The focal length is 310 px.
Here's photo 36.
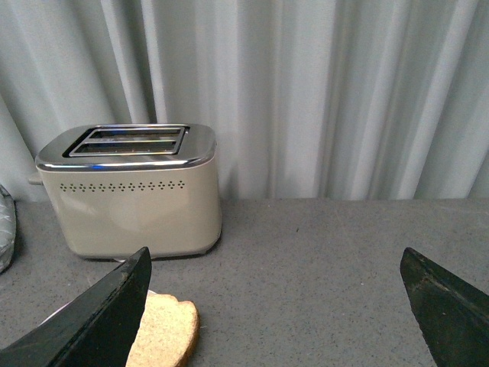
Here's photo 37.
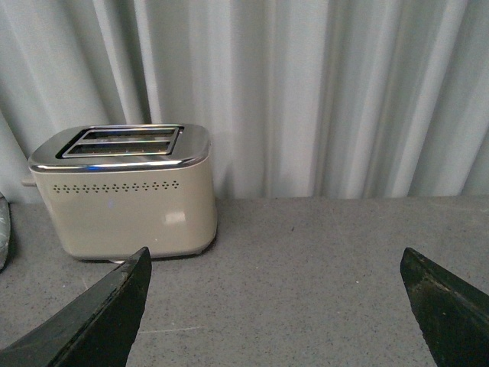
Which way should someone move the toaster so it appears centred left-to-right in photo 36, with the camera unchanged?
right
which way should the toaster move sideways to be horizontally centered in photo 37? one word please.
right
